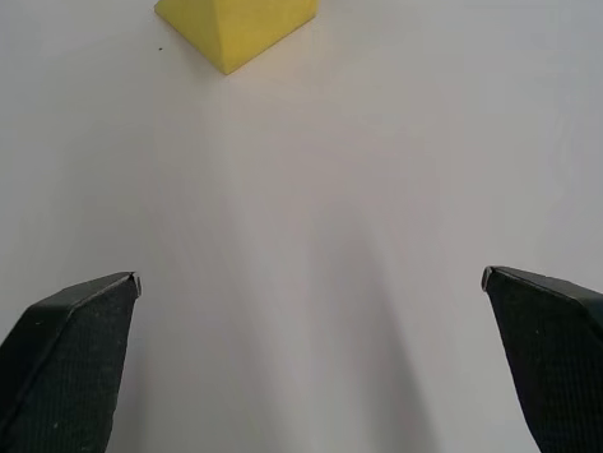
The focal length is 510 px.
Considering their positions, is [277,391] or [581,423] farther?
[277,391]

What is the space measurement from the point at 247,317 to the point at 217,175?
0.05 m

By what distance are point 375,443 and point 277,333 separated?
3.9cm

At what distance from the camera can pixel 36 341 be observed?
6.5 cm

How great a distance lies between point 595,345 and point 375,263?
8.7 centimetres

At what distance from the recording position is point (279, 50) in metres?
0.20

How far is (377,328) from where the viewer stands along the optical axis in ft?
0.47

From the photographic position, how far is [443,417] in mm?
129

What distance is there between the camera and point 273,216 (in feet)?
0.52

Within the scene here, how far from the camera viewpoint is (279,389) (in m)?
0.13

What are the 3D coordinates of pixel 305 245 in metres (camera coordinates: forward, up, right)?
(0.154, -0.006, 0.001)

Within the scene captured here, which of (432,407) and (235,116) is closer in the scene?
(432,407)

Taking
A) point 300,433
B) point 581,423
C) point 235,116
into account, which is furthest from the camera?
point 235,116

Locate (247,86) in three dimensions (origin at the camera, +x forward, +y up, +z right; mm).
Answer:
(187, 51, -20)

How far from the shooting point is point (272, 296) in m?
0.15

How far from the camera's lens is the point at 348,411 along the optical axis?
13.0 centimetres

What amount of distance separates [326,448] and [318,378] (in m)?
0.02

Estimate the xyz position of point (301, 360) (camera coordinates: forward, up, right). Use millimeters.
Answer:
(137, -37, 0)

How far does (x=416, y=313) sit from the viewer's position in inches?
5.64

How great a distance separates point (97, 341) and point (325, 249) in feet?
0.28

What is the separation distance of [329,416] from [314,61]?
0.427 ft

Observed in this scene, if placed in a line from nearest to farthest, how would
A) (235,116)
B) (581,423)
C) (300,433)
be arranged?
1. (581,423)
2. (300,433)
3. (235,116)

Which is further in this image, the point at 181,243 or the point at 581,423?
the point at 181,243
